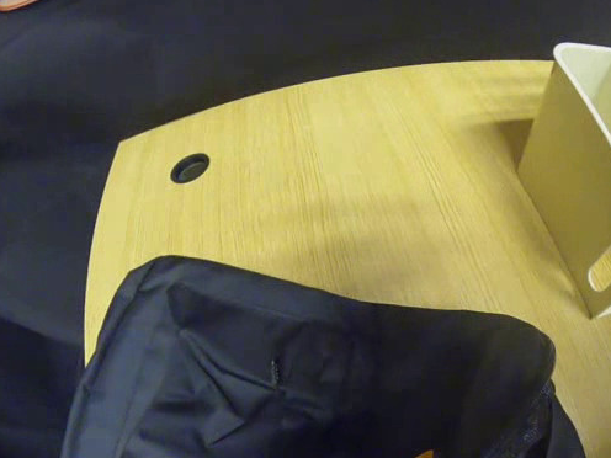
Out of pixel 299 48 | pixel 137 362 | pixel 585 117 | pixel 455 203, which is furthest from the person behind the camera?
pixel 299 48

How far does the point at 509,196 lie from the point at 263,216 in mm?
273

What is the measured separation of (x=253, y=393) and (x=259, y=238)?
0.606 ft

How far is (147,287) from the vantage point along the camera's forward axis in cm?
34.6

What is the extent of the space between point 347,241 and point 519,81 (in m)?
0.41

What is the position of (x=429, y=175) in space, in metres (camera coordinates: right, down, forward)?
(0.136, -0.072, 0.430)

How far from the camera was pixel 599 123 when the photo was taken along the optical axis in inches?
9.29

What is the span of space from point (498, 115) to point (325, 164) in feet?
0.81

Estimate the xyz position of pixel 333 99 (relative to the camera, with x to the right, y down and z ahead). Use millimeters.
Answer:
(26, -212, 544)

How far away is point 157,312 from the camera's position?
0.34 meters

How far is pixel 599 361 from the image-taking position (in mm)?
265

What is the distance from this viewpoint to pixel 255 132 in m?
0.53

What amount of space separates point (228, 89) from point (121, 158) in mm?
201

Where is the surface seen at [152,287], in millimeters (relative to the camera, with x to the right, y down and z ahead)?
(-145, 52, 346)

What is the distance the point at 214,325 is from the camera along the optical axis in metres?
0.33

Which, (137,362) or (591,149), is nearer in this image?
(591,149)

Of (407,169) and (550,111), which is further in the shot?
(407,169)

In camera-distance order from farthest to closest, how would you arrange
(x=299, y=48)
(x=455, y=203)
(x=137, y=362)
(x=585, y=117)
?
(x=299, y=48) → (x=455, y=203) → (x=137, y=362) → (x=585, y=117)

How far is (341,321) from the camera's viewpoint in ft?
1.05

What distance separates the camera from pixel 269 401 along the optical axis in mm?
298

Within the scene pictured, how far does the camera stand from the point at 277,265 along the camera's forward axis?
398 mm

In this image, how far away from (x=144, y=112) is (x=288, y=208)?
33.1 cm

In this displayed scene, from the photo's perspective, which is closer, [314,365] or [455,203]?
[314,365]
